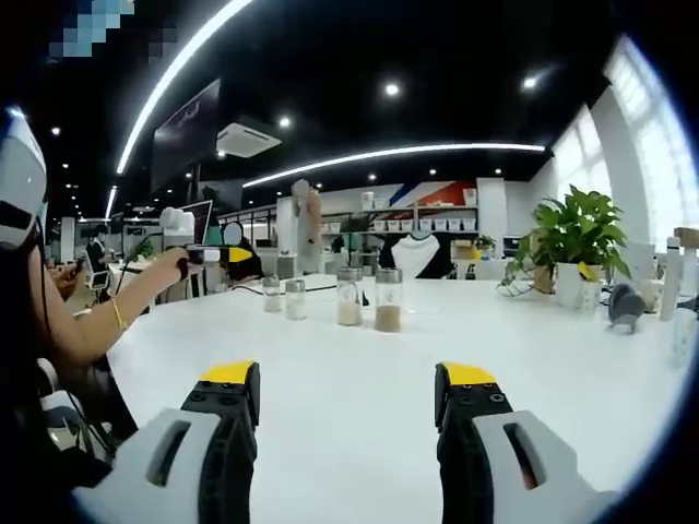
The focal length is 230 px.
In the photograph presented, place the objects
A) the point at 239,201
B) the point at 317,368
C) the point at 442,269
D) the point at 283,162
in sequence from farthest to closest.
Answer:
1. the point at 283,162
2. the point at 239,201
3. the point at 442,269
4. the point at 317,368

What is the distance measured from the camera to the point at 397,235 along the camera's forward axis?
4.714ft

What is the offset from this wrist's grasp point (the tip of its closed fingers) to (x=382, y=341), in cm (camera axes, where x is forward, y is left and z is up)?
(27.1, -5.3, -8.9)

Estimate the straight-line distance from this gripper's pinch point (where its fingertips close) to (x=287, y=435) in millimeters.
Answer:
131

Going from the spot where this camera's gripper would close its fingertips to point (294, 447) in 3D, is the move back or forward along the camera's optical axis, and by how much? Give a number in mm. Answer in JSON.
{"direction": "forward", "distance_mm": 22}

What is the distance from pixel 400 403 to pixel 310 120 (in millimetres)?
3780

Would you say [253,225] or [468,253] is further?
[253,225]

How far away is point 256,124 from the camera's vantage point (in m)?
2.634

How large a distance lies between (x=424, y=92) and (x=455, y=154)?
2.264m

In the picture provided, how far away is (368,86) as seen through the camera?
2.298 m

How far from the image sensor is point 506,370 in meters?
0.241

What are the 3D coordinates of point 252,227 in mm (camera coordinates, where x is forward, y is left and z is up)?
(5545, 2437, 885)

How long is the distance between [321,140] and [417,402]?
14.225 feet

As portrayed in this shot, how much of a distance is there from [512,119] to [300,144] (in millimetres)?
3801

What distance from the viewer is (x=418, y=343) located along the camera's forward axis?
37.9 cm

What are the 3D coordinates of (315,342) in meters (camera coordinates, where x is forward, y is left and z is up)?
(0.397, 0.058, -0.146)

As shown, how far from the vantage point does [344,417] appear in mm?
197

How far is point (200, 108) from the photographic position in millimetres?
631

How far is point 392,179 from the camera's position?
5.691m

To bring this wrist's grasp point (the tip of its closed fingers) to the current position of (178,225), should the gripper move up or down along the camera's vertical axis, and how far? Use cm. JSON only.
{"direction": "up", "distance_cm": 12.4}

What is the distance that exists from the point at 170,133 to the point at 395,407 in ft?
4.195

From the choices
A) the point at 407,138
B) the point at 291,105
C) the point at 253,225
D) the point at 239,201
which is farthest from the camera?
the point at 253,225

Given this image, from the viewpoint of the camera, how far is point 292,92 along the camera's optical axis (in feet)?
7.567

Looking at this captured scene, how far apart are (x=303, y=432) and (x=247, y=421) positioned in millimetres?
143

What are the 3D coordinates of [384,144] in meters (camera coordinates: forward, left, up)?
(4.031, -0.733, 2.287)

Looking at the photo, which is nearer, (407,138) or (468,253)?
(468,253)
